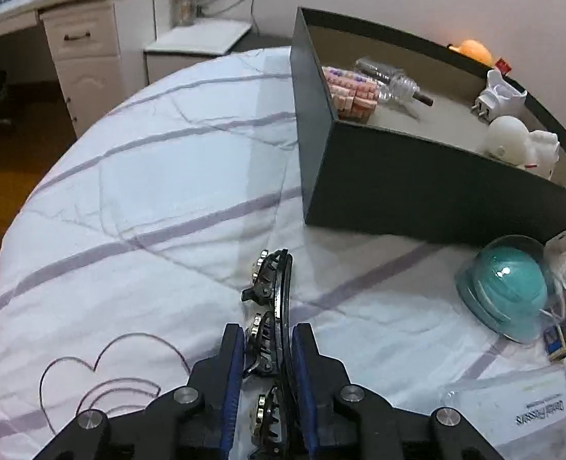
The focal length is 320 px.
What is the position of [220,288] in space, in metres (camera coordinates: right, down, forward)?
(-0.026, 0.024, 0.127)

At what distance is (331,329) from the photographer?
124 millimetres

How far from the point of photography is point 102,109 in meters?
0.955

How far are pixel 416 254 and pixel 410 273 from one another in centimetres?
1.3

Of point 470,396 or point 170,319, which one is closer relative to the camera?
point 470,396

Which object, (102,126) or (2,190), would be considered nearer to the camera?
(102,126)

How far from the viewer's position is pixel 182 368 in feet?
0.340

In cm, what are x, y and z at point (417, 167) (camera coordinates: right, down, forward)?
(5.5, -2.6, 11.9)

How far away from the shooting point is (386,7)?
993mm

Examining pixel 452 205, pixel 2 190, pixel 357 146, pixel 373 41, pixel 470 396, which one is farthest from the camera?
pixel 2 190

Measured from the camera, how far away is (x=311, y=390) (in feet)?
0.246

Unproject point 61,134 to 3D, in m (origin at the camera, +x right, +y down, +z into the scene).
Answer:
(-1.048, -0.483, 1.202)

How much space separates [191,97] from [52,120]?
1.617m

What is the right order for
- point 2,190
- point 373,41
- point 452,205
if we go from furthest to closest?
point 2,190, point 373,41, point 452,205

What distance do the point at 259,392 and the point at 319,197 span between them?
8.3 centimetres

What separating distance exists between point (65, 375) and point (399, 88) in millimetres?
290

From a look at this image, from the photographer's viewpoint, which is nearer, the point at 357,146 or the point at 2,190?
the point at 357,146

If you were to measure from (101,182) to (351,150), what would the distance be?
128 mm

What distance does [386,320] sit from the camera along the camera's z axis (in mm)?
130

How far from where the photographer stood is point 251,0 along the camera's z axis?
105.2 cm

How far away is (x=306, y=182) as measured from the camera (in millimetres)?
152

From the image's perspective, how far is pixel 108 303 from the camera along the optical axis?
112mm

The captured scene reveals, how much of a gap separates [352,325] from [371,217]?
0.051m
